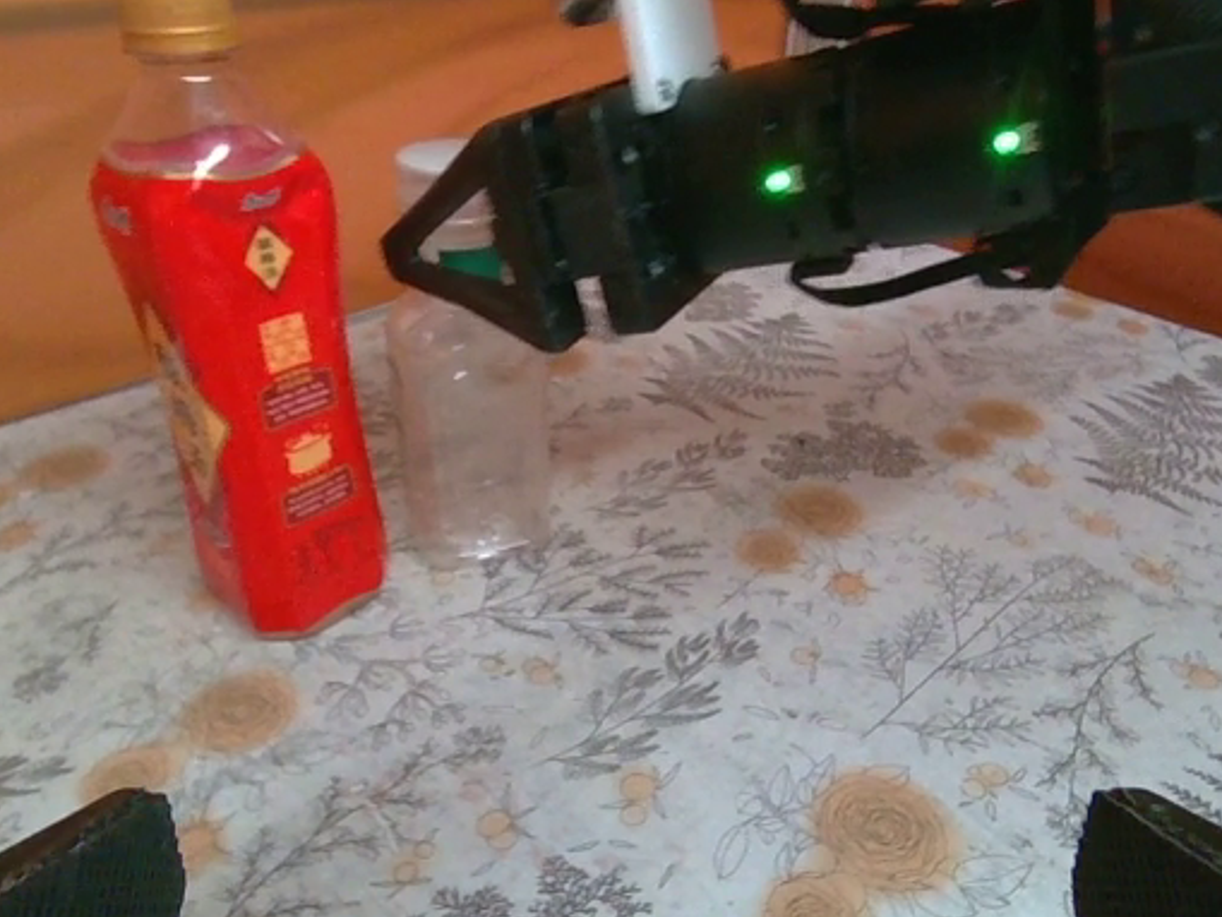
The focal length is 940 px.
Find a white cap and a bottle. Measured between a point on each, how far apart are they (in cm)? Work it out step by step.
White cap: at (411, 157), depth: about 31.7 cm
Bottle: at (214, 205), depth: about 26.5 cm
Difference in the image plane: about 5.6 cm
Depth difference = 31.7 - 26.5 = 5.2 cm
Distance = sqrt(difference in the image plane^2 + depth difference^2) = sqrt(5.6^2 + 5.2^2) = 7.6 cm
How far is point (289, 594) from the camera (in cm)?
34.0
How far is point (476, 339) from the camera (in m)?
0.343
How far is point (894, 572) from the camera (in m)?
0.396
